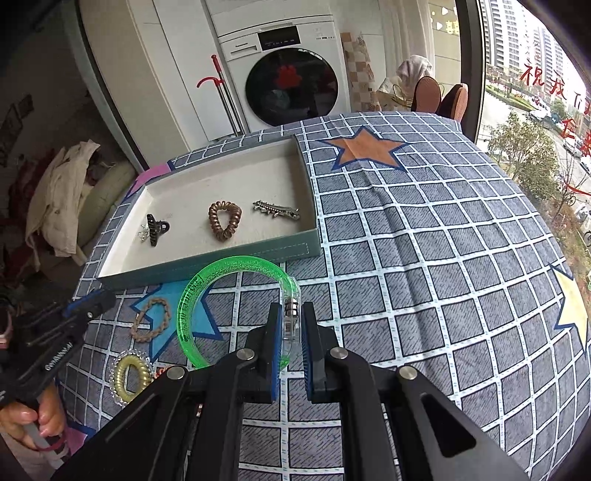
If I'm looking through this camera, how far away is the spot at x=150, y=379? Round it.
16 cm
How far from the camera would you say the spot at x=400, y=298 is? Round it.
17 cm
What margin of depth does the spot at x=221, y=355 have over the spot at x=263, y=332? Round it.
8 cm
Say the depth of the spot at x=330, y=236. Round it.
22 cm
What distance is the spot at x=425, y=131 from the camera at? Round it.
33 cm
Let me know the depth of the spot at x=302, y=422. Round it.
13 cm
